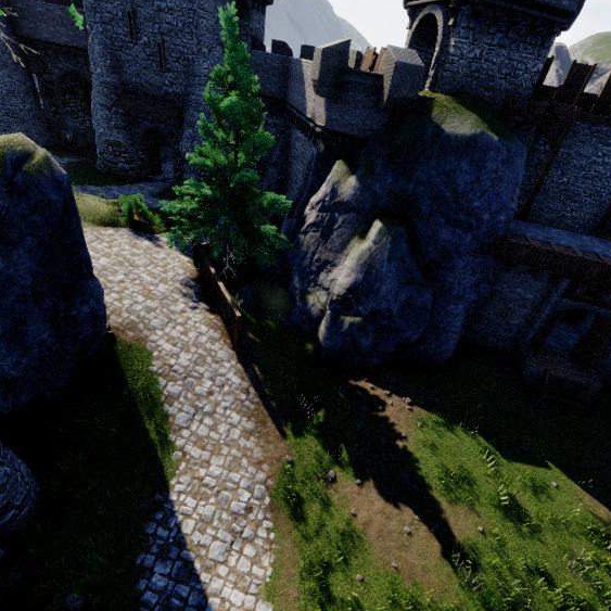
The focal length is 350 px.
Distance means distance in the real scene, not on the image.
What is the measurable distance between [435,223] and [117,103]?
2689cm

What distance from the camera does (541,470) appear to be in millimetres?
12184

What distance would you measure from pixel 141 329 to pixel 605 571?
55.0ft

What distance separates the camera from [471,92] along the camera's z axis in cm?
1568

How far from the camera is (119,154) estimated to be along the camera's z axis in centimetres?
3006

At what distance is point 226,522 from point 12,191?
9.22m

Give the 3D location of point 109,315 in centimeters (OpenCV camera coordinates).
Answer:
(-716, 36, 1310)

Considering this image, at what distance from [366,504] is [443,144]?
46.4 ft

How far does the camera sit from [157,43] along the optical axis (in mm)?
25373

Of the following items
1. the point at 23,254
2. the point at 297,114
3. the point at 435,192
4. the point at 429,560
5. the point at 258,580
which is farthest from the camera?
the point at 297,114

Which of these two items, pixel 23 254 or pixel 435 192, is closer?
pixel 23 254

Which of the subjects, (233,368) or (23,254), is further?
(233,368)

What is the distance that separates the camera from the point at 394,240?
14.4 m

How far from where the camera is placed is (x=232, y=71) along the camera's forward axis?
44.0 ft

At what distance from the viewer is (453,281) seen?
50.0 ft

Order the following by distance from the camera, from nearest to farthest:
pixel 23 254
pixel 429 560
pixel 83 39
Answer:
pixel 23 254 < pixel 429 560 < pixel 83 39

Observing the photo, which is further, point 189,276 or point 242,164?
point 189,276

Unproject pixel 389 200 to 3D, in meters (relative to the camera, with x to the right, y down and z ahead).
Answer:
(3.72, -4.64, 15.18)

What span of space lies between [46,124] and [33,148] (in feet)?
124

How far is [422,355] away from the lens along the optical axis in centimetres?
1603

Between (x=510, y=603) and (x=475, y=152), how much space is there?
604 inches

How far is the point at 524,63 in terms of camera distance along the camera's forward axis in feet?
50.6

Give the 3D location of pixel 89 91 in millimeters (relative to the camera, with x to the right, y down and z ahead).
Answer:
(-21770, -21648, 36446)
